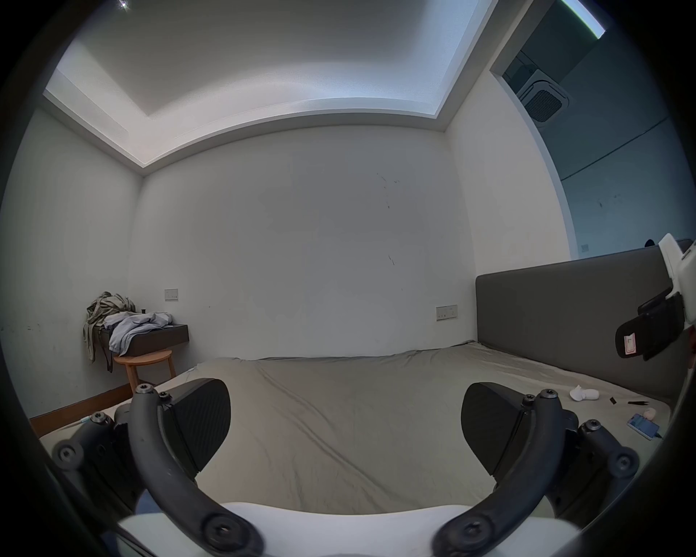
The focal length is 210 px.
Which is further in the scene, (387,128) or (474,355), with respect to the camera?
(387,128)

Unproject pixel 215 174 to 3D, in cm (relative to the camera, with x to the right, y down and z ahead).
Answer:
(-115.4, -90.9, 139.6)

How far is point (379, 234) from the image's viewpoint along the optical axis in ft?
4.581

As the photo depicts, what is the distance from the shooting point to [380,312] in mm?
1362

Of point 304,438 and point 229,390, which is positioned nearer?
point 304,438

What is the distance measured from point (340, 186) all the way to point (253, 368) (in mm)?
1369

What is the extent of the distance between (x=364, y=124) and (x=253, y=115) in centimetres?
101.1

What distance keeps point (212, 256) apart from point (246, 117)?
1307 mm

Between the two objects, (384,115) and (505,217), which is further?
(384,115)

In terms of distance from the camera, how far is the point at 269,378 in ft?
3.255

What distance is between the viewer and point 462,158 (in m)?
1.334

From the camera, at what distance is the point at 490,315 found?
3.815ft

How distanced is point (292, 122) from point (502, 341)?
7.407 feet

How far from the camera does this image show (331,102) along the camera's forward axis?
4.531ft

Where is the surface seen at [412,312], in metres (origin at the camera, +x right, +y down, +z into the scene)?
(0.443, 0.222, 1.368)

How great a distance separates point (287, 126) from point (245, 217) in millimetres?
879

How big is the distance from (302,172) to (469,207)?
52.47 inches

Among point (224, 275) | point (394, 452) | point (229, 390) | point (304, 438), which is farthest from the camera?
point (224, 275)

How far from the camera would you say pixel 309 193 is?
1.403m

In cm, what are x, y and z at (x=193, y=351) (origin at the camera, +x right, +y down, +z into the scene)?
(-124.8, 57.8, 129.2)

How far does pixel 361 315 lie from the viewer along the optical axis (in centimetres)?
135.8

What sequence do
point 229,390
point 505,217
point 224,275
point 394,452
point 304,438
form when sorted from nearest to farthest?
point 394,452 < point 304,438 < point 229,390 < point 505,217 < point 224,275

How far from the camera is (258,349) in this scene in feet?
4.334
